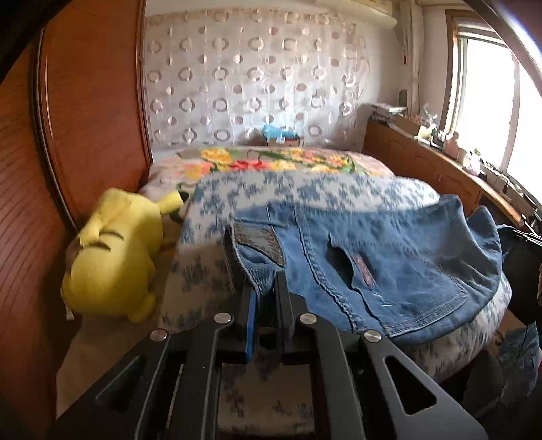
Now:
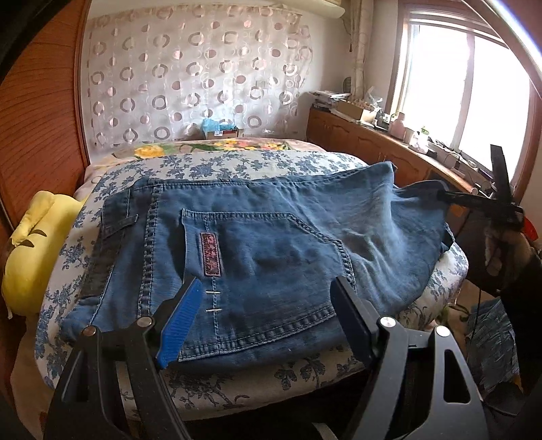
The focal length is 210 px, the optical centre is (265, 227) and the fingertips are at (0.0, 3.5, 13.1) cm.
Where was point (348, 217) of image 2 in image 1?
[438, 246]
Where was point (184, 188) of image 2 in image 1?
[321, 215]
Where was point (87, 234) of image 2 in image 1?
[205, 252]
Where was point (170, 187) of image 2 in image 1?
[308, 212]
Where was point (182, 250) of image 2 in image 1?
[345, 266]
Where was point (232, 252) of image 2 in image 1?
[377, 270]
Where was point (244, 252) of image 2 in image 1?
[385, 271]
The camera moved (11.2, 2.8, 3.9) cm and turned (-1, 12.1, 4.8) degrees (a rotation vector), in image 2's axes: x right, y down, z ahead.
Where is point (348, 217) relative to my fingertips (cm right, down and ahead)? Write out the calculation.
Match in image 1: (438, 246)
Lens distortion: too large to triangulate
Depth by eye ≈ 26.3 cm
Right of the camera ≈ 11.0 cm
Down from the camera ≈ -1.3 cm
From the fingertips = (right, down, depth) - fingertips = (11.0, -1.3, 26.3) - (0.0, 3.5, 13.1) = (11.0, -4.8, 13.2) cm
Between the fingers? no
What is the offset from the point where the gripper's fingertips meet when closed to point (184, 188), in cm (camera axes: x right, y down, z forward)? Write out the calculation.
Match in image 1: (321, 215)
Lens distortion: too large to triangulate
Depth by eye ≈ 23.3 cm
Right of the camera ≈ -9.6 cm
Down from the camera ≈ -4.6 cm
From the fingertips = (right, down, depth) - fingertips = (-9.6, -4.6, 23.3) - (0.0, 3.5, 13.1) = (-9.6, -8.1, 10.2) cm
Between the fingers? no
